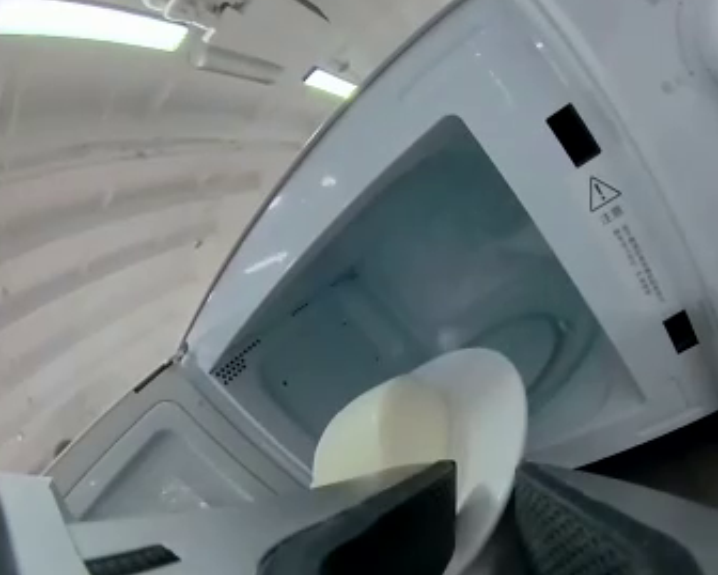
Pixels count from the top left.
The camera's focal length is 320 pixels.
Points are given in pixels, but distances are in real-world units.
Compute the norm of the vector from the spot at pixel (x=424, y=95) to the spot at pixel (x=242, y=110).
about 163.4 in

Compute the norm of the vector from the spot at pixel (x=281, y=379) to the spot at pixel (x=227, y=276).
about 5.9 in

Compute the norm of the vector from the spot at pixel (x=407, y=349) to the spot at pixel (x=689, y=43).
about 17.8 in

Need depth of the spot at pixel (x=424, y=95) from the camera.
about 4.6 in

Of the spot at pixel (x=407, y=349) and the spot at pixel (x=281, y=379), which sits deeper in the scene?
the spot at pixel (x=407, y=349)

Say how much deeper the spot at pixel (x=227, y=276) sits than the spot at pixel (x=663, y=291).
about 4.8 in

What distance is the spot at pixel (x=242, y=110) from the camera at?
about 139.9 in

What's the camera depth reading for the spot at pixel (x=689, y=43)?
about 1.7 in

